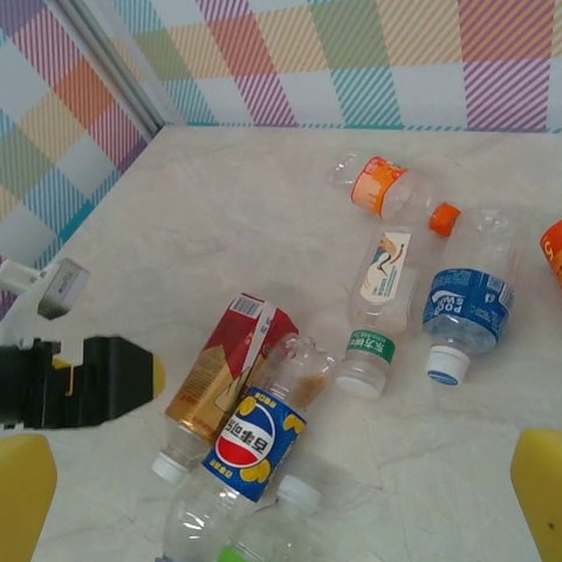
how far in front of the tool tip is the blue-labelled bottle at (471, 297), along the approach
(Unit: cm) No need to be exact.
about 25 cm
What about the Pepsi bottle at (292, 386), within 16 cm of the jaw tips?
no
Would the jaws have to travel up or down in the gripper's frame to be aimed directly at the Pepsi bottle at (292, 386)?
down
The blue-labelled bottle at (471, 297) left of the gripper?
no
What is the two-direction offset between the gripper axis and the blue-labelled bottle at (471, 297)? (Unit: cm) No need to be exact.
15 cm to the right, 10 cm down
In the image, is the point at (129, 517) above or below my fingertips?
below
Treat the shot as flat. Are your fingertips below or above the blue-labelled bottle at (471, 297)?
below
